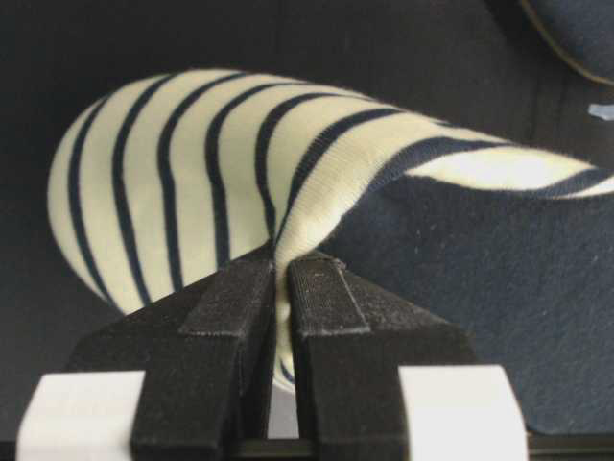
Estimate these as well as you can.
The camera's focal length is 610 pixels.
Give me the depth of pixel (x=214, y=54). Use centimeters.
Approximately 21.3 centimeters
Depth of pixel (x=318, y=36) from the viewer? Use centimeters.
Approximately 21.3 centimeters
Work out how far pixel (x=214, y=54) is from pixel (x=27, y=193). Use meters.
Approximately 0.085 meters
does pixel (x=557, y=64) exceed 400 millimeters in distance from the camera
No
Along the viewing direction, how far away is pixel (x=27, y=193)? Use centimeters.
Approximately 22.2 centimeters
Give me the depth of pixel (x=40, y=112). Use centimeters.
Approximately 21.7 centimeters
